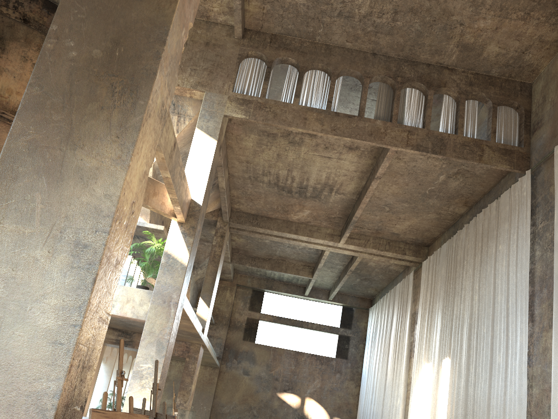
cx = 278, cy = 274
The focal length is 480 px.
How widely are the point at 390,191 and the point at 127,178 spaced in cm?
1268

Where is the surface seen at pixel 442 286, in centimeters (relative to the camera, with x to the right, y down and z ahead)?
(567, 41, 1657)

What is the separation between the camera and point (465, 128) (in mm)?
12991

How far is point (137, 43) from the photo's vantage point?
4.49 meters

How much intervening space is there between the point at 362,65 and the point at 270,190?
5583mm

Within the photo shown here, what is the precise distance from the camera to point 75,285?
382cm

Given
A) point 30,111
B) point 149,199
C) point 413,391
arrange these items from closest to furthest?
point 30,111 < point 149,199 < point 413,391

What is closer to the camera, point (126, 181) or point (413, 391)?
point (126, 181)

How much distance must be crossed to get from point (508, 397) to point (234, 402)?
17743 mm

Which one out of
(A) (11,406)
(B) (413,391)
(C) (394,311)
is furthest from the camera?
(C) (394,311)

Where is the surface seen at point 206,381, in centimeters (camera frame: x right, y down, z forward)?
(-397, 586, 2632)

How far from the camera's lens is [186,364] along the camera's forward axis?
690 inches

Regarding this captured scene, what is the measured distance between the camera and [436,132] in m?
12.4

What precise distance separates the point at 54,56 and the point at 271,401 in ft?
78.6

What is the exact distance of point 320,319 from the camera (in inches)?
2227

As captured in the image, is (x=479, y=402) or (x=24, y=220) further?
(x=479, y=402)

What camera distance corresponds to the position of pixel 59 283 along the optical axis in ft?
12.5

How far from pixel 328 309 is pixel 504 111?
44.8 meters

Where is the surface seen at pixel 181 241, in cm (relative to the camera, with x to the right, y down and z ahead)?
(-228, -77, 1118)

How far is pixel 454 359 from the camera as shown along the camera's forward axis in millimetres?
14460

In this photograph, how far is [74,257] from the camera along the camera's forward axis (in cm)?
388

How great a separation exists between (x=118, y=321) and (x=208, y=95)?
7.80m

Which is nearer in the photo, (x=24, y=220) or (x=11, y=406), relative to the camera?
(x=11, y=406)
